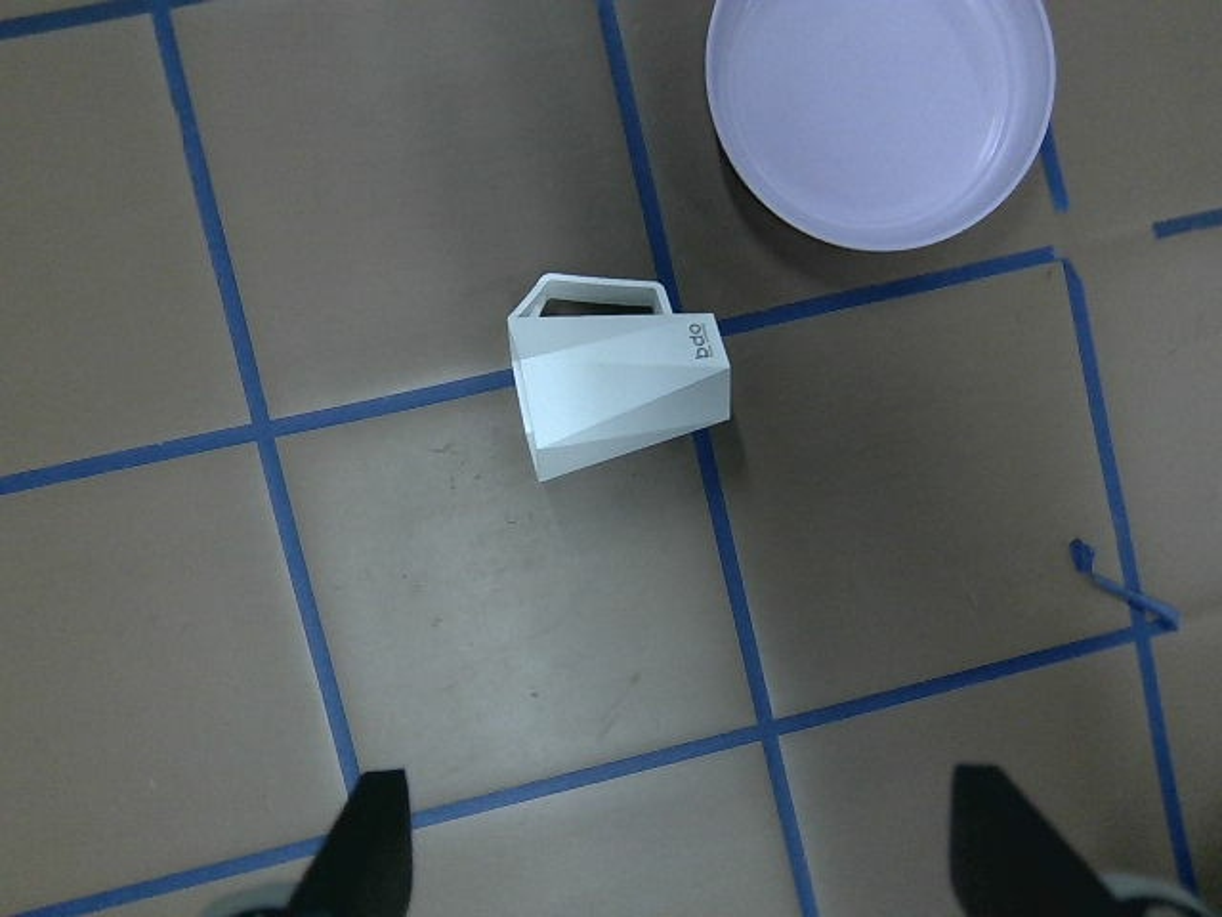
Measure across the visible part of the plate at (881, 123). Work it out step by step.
True size ≈ 18.7 cm
Opposite edges: (716, 125), (1047, 125)
Size in pixels = 1047 - 716 = 331 px
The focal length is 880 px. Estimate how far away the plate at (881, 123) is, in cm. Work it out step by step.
Distance from the camera = focal length * true size / size in pixels = 880 * 18.7 / 331 = 49.7 cm
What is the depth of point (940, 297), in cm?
52.2
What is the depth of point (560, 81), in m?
0.496
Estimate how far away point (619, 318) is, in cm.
45.8
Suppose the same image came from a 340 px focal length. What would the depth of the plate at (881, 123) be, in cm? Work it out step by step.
Distance from the camera = focal length * true size / size in pixels = 340 * 18.7 / 331 = 19.2 cm
